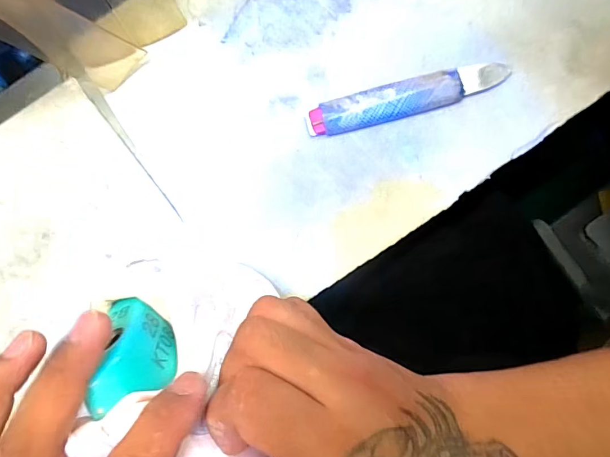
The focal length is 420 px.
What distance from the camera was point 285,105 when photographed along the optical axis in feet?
1.154

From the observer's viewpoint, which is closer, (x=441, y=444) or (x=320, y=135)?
(x=441, y=444)

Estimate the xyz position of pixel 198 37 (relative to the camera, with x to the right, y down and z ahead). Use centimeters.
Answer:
(-8.9, -16.0, 35.5)

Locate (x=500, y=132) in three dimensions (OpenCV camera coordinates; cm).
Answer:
(16.0, -7.9, 34.4)

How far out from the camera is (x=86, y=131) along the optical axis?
1.190 ft

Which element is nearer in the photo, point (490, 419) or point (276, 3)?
point (490, 419)

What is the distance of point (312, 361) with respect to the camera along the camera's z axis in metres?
0.183

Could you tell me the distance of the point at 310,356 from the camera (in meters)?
0.184

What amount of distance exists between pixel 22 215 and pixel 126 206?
0.302 ft

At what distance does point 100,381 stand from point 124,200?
0.713 feet

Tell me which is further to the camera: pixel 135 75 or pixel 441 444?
pixel 135 75

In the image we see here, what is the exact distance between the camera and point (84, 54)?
1.173ft

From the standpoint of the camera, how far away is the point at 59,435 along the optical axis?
6.23 inches

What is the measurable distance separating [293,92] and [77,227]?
213mm

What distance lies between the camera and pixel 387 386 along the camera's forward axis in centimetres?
19.0

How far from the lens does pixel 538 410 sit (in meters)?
0.216

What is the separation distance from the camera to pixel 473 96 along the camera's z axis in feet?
1.127

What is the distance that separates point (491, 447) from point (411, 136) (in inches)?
9.27

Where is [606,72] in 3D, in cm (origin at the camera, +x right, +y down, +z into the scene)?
(24.1, -12.5, 33.4)

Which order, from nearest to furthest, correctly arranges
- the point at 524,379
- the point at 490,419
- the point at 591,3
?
1. the point at 490,419
2. the point at 524,379
3. the point at 591,3

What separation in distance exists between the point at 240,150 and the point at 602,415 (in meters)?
0.299

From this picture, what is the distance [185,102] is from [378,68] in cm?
16.3

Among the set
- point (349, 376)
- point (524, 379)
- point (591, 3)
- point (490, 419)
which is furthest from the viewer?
point (591, 3)
